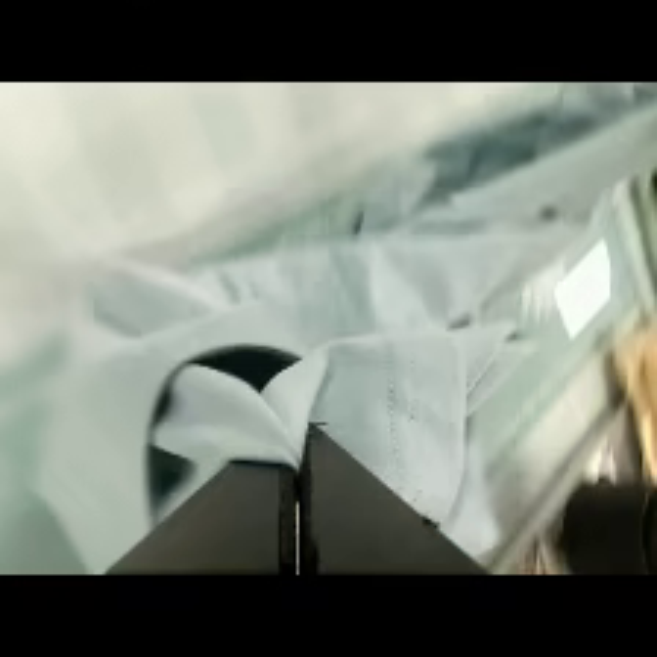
In this image, the depth of the spot at (45, 335) is roughly 36.6 cm.
In this image, the depth of the spot at (344, 168) is roughly 50.8 cm.
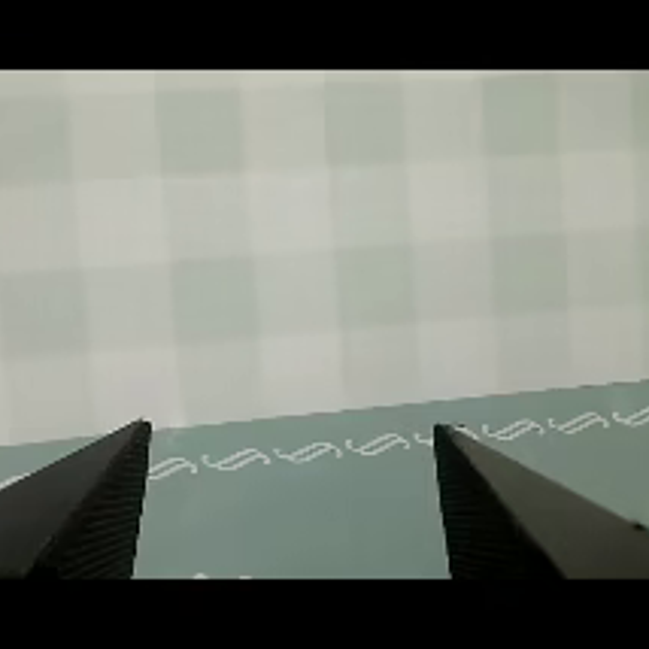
In this image, the depth of the spot at (413, 198) is roughly 35.4 cm.
In this image, the depth of the spot at (201, 262) is roughly 33.9 cm.
